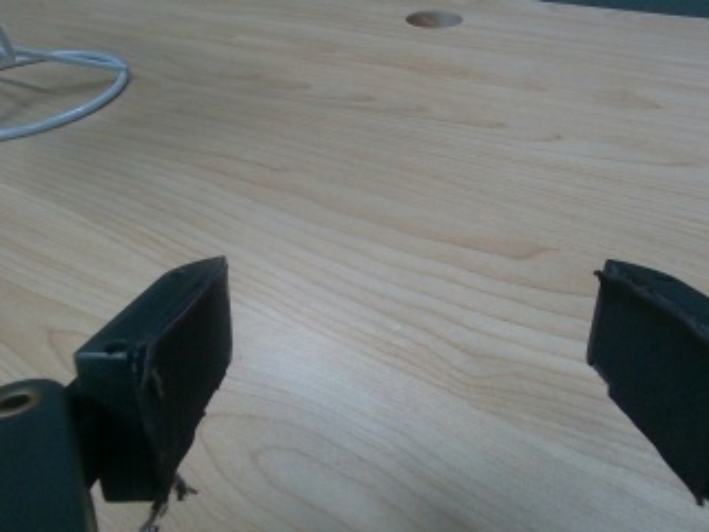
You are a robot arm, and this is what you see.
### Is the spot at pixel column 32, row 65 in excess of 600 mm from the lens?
No

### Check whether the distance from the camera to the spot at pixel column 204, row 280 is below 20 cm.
Yes

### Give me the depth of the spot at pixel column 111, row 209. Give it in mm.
Maybe 236 mm.

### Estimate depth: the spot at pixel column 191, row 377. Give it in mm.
Close to 79 mm.

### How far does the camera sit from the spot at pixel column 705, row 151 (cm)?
25.0 cm or so.

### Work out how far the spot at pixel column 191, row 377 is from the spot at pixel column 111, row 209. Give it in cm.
roughly 18.7 cm

